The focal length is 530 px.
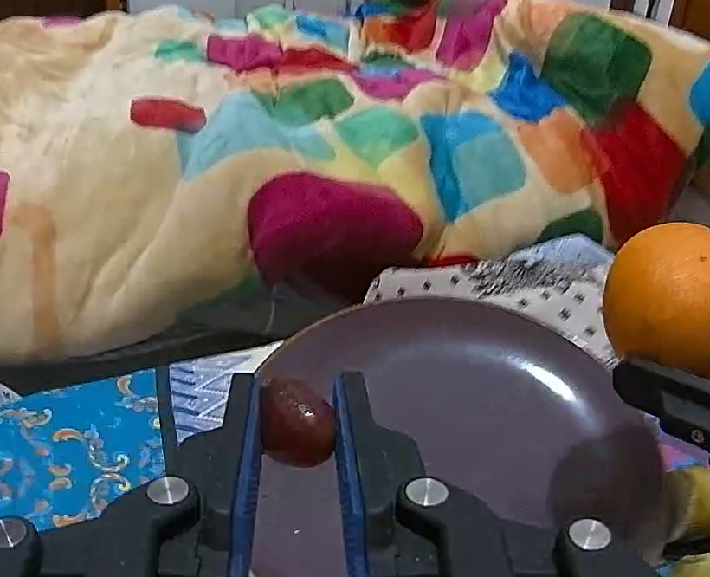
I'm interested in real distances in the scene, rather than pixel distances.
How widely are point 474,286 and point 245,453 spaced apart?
0.310 m

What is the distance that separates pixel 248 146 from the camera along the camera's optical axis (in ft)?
1.413

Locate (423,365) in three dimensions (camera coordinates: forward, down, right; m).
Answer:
(0.265, 0.038, 0.035)

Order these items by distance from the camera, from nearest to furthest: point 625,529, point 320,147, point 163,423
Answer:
1. point 625,529
2. point 163,423
3. point 320,147

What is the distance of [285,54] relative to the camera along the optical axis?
0.816 metres

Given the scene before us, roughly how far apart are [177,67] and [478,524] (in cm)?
71.7

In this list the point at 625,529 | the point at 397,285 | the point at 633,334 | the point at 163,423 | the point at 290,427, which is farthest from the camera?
the point at 397,285

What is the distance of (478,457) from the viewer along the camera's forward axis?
230mm

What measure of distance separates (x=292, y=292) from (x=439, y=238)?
154 mm

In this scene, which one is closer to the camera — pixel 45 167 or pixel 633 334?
pixel 633 334

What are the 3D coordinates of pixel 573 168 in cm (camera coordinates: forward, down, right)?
(54.9, -12.9, 24.6)

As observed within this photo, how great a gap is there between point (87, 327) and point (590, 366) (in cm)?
35.0

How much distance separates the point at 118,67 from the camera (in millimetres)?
630

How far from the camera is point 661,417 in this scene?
0.459ft

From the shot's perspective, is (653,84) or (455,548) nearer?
(455,548)

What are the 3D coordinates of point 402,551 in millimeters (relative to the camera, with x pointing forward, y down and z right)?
(69, 37, 7)

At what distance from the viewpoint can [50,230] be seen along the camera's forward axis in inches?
15.24

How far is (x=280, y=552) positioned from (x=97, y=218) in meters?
0.330

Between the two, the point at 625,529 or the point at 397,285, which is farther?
the point at 397,285

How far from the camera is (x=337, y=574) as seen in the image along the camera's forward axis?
18.3 centimetres

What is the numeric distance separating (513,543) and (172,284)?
1.178 ft

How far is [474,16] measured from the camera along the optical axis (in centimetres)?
77.4

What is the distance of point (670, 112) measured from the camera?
533 mm
